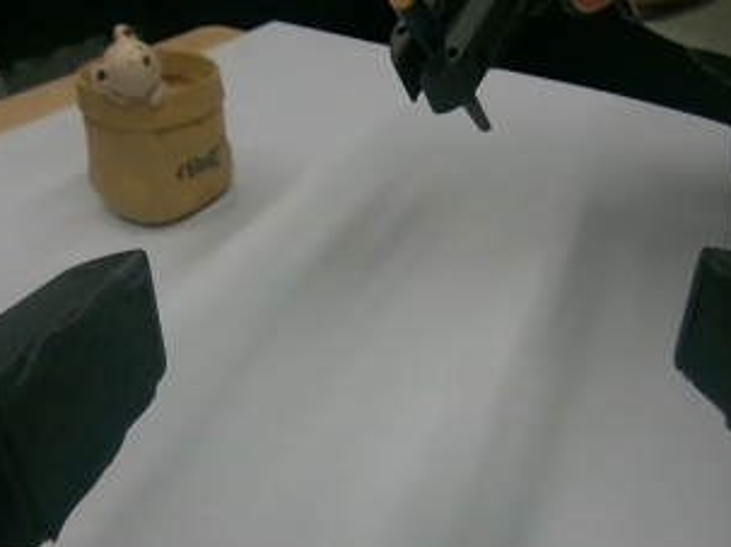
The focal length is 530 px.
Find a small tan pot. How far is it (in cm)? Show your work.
Pixel: (155, 145)
Edges: (141, 41), (170, 219)
Span in pixels = √((170 − 141)² + (219 − 41)²) = 180 px
Actual span ≈ 9.7 cm
Distance = focal length × actual span / span in pixels = 530 × 9.7 / 180 = 28.6 cm
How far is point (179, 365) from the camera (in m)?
0.239
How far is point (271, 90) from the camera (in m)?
0.482
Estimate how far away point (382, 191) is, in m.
0.363
